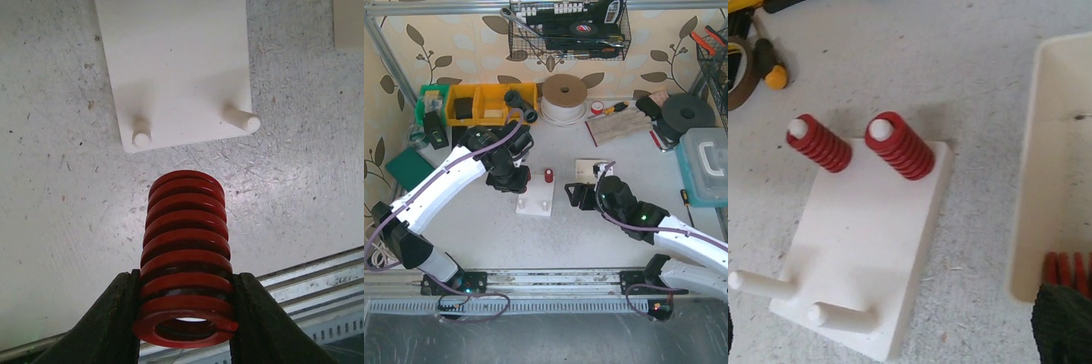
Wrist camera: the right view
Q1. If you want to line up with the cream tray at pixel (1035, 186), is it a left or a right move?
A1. right

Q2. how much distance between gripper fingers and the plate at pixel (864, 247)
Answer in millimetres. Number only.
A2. 200

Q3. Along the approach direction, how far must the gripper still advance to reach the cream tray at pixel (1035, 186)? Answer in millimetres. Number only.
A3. 110

